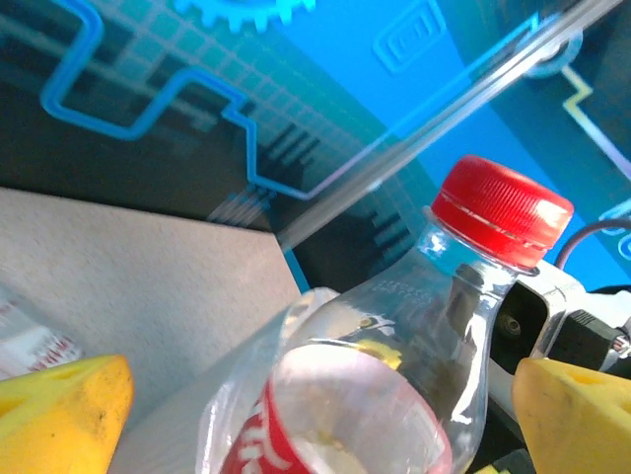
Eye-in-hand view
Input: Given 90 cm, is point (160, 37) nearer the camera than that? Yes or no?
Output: yes
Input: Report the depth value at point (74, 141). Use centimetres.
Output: 52.0 cm
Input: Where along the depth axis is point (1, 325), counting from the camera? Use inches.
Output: 14.9 in
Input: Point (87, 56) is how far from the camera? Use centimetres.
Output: 43.4 cm
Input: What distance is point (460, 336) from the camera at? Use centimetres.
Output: 10.4 cm
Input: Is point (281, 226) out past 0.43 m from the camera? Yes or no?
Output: yes
